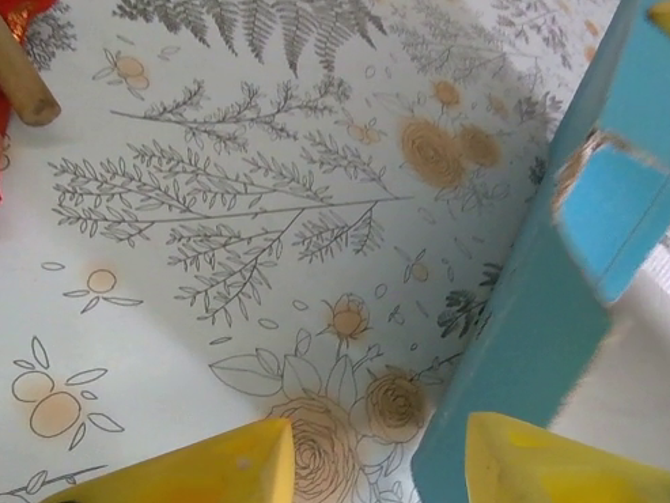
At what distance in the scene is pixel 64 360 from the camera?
16.1 centimetres

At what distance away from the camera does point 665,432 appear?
0.905ft

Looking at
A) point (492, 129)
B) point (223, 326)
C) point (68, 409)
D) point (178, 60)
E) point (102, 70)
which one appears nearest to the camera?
point (68, 409)

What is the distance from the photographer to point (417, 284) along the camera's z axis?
240 millimetres

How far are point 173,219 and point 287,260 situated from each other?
0.046 metres

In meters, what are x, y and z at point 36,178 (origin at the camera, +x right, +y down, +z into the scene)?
(-0.099, -0.024, 0.181)

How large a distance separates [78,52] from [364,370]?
0.166 m

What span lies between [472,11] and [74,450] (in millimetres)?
376

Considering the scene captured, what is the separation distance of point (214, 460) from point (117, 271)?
0.390 feet

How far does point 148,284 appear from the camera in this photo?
182 millimetres

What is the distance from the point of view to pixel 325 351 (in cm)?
20.2

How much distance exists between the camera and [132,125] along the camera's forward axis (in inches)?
8.15

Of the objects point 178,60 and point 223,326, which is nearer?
point 223,326

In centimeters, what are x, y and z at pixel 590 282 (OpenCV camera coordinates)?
(5.9, 0.7, 11.9)

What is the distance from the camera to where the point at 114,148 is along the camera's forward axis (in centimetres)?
20.0

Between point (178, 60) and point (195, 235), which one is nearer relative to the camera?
point (195, 235)

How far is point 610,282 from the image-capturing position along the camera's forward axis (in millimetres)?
126

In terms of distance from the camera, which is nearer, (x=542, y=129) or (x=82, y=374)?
(x=82, y=374)

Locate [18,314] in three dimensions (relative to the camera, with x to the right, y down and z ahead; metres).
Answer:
(-0.092, 0.018, 0.160)

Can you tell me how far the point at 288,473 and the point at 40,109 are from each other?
0.139 meters

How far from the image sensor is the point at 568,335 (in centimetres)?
12.1

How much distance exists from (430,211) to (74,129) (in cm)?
16.0

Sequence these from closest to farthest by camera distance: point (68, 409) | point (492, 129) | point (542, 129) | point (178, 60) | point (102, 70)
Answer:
point (68, 409) → point (102, 70) → point (178, 60) → point (492, 129) → point (542, 129)
